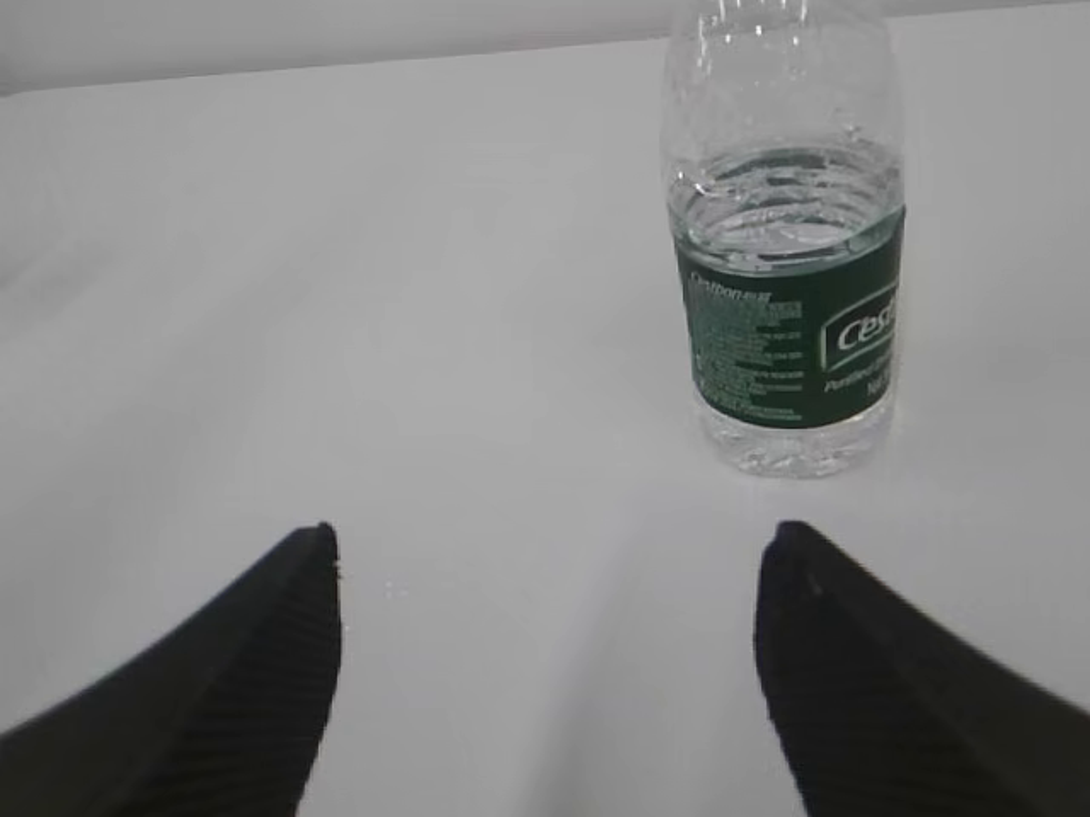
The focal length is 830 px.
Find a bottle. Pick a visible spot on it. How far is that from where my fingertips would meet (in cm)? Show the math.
Where the fingertips would meet: at (540, 552), depth ≈ 12.1 cm
Bottle: at (787, 256), depth ≈ 20.4 cm
Ahead = object depth − fingertip depth = 20.4 − 12.1 = 8.3 cm
Right of the fingertips ≈ 5.9 cm
Down from the fingertips ≈ -5.5 cm
Distance = √(ahead² + right² + down²) = √(8.3² + 5.9² + (-5.5)²) = 11.6 cm
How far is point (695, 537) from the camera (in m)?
0.250
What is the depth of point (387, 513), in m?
0.286
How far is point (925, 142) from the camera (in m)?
0.383
